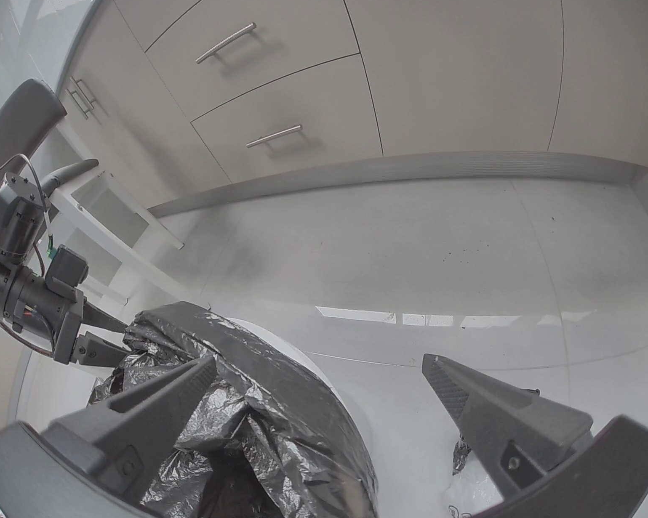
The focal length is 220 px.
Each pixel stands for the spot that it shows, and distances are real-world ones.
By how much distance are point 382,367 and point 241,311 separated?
32.3 centimetres

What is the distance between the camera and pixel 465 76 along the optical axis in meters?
0.27

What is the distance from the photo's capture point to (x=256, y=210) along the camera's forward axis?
695mm

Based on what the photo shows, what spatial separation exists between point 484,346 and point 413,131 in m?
0.41

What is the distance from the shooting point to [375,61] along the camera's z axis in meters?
0.29

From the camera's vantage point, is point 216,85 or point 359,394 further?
point 216,85

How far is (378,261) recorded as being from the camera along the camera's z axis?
43.8 cm

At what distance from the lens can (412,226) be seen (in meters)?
0.46

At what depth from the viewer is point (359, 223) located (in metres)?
0.51

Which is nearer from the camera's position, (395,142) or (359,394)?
(359,394)

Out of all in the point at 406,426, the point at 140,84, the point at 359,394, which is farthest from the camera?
the point at 140,84

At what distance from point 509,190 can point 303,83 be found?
0.53 metres

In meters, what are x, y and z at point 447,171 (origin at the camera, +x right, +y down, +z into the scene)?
(0.318, -0.219, 0.490)

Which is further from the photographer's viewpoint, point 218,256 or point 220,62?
point 218,256

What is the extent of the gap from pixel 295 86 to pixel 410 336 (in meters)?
0.51

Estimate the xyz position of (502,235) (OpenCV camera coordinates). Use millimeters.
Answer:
(365, -45, 372)

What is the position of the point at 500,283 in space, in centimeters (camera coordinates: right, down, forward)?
(31.3, 4.6, 32.6)

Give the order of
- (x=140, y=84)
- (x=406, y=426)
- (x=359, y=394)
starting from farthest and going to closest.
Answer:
(x=140, y=84)
(x=359, y=394)
(x=406, y=426)

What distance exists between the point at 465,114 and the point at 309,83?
0.30 m

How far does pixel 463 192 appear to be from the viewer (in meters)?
0.47

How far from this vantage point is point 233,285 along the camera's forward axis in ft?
1.74

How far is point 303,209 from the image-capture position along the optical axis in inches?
24.21

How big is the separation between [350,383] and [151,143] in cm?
84.6
